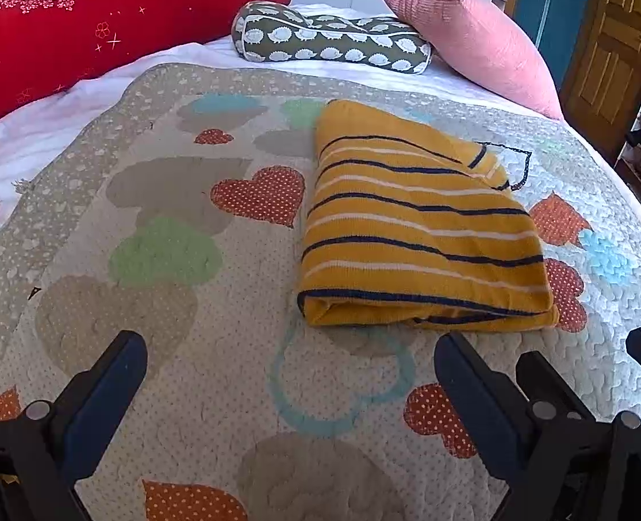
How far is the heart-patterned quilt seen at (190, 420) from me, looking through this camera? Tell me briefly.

Depth: 0.18 meters.

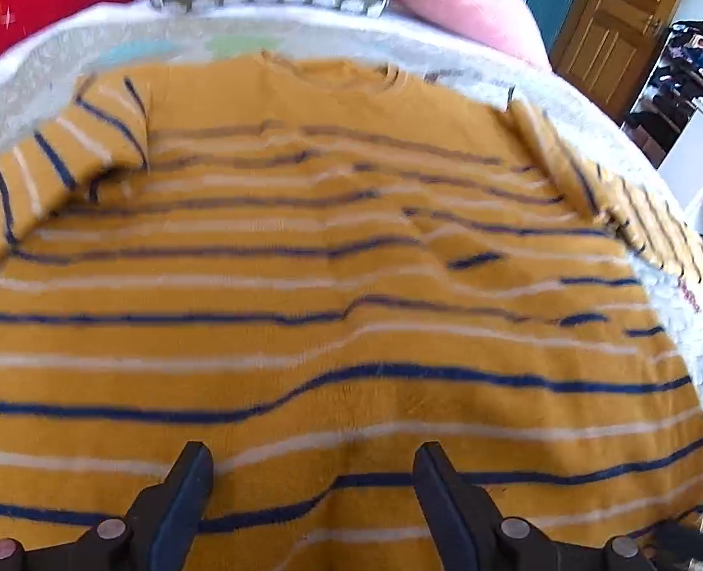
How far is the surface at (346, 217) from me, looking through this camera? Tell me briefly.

Depth: 0.20 meters.

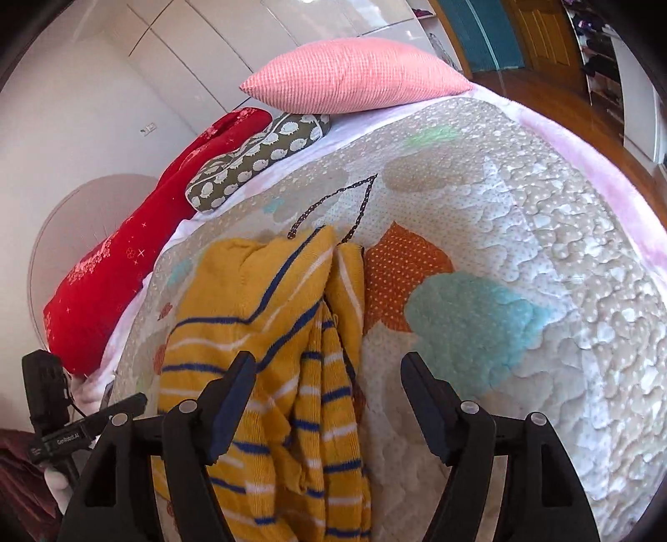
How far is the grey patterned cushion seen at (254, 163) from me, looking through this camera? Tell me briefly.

Depth: 0.53 meters.

